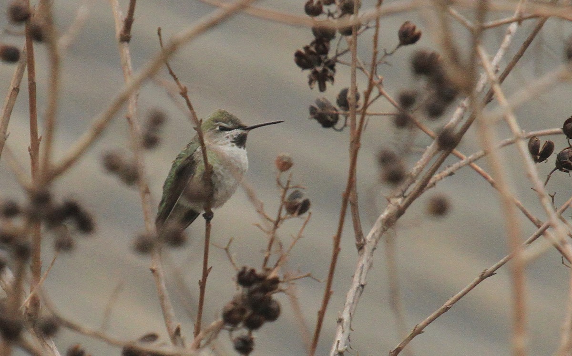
Comparing the spot at (388, 160) and the hummingbird near (192, 171), the more distant object is the hummingbird near (192, 171).
From where the picture was taken, the spot at (218, 124) is about 52.8 centimetres away.
The spot at (322, 5) sits 36.2 centimetres from the camera.
The spot at (76, 221) is at a depth of 27.5 centimetres.
